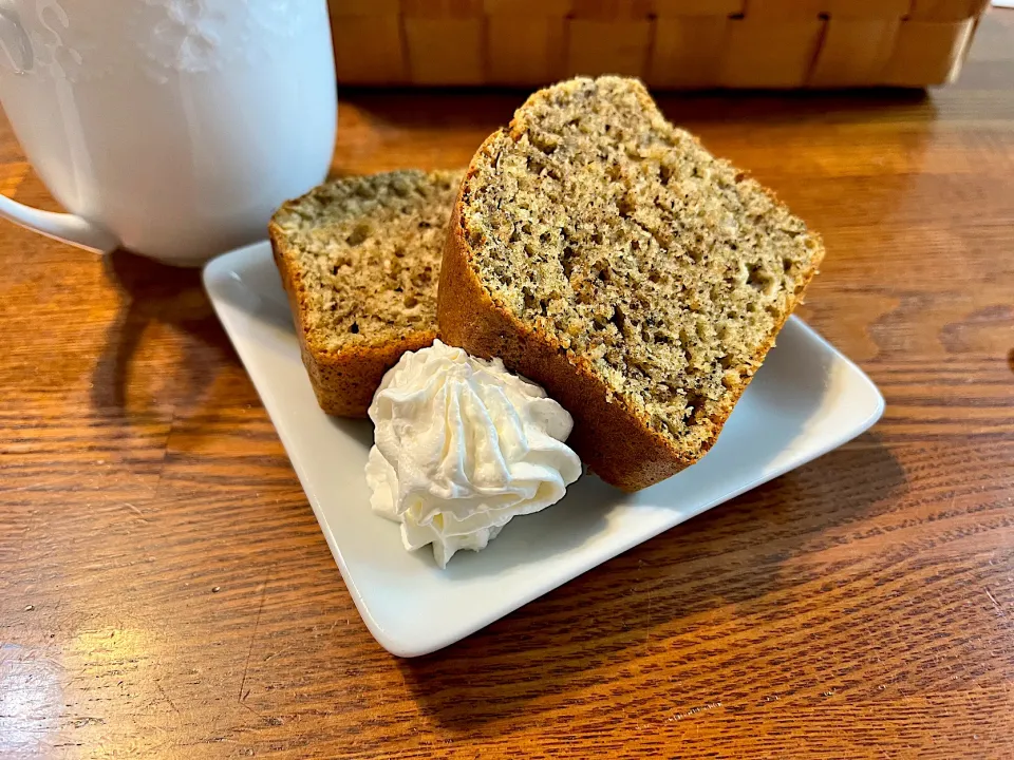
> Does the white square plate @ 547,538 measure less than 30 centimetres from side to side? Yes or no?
Yes.
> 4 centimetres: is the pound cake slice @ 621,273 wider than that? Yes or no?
Yes.
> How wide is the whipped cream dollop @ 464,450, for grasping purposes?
5.1 centimetres.
